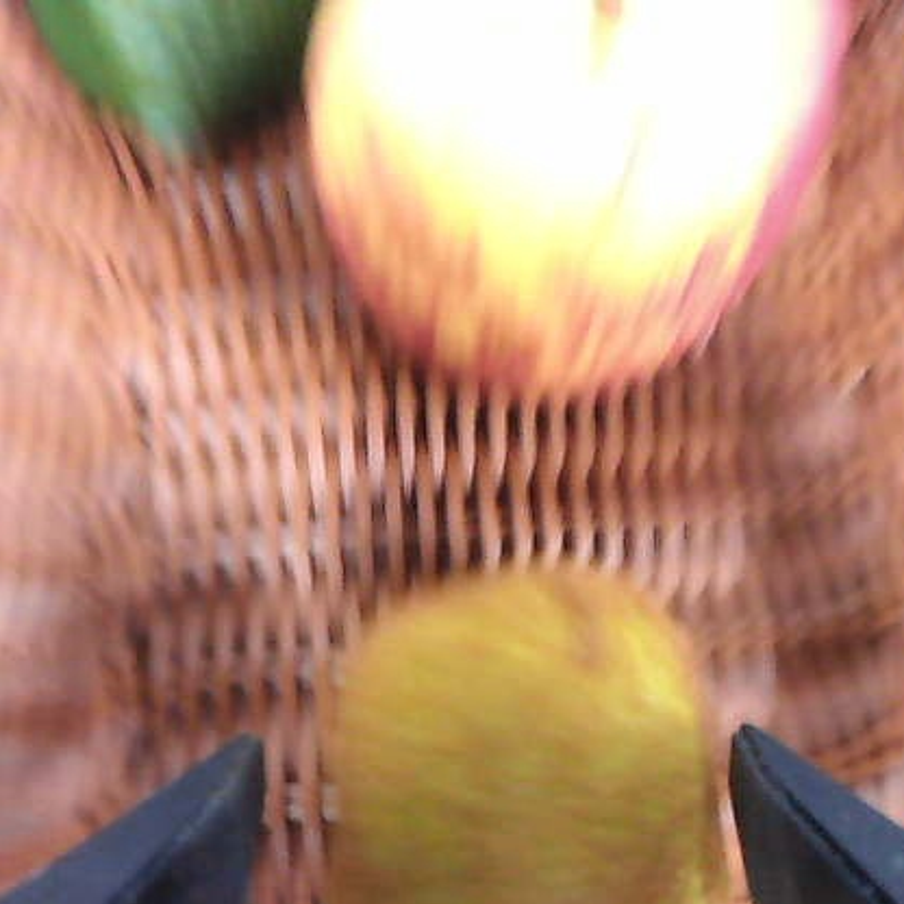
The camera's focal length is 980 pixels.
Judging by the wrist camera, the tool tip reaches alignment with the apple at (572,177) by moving up.
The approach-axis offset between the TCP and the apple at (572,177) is 19 mm.
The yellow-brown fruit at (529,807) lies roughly 8 mm from the fingertips.
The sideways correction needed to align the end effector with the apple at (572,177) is 7 mm right.
